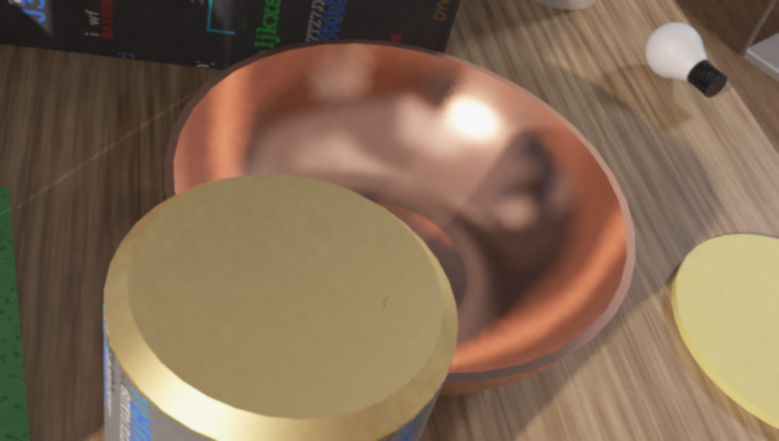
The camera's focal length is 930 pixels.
Prompt: Give me the depth of the bowl located at (x=444, y=176).
[A] 62.7 in [B] 129.8 in [C] 14.6 in [D] 30.3 in
Response: [C] 14.6 in

Prompt: What's the straight distance from the bulb located at (x=683, y=58) over to the bowl located at (x=444, y=176)?
[A] 11.2 in [B] 6.4 in
Response: [B] 6.4 in

Prompt: How far is pixel (x=600, y=82) from where the picture was taken?
[A] 30.8 in [B] 18.2 in
Response: [B] 18.2 in

Prompt: At what distance from the camera does the bulb located at (x=683, y=58) appear?
[A] 18.0 in [B] 26.9 in
Response: [A] 18.0 in

